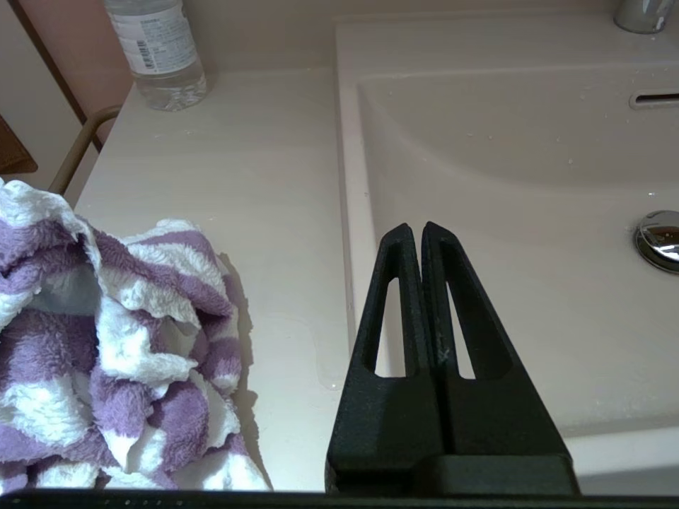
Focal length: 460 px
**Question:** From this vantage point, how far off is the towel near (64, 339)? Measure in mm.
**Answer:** 188 mm

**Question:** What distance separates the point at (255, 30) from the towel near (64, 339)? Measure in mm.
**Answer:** 431 mm

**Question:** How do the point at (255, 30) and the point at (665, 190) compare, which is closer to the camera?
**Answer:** the point at (665, 190)

